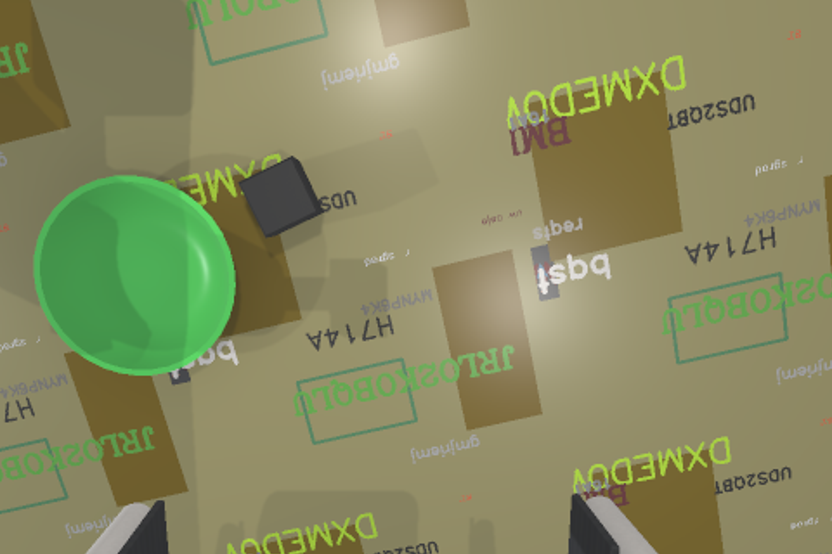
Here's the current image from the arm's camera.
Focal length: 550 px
Straight-line range from the fingertips to the bowl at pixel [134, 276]: 20.4 cm.
Measured sideways from the fingers, the position of the spot at pixel [58, 506] is 17.5 cm to the left.
The side offset from the fingertips to the block works out to 3.9 cm to the left.
In the camera picture, the jaws need to travel toward the block by going up.
Compared with the jaws, the spot at pixel [598, 390] is off to the right.
Along the tool axis, the block sits beyond the tool tip by 13.3 cm.
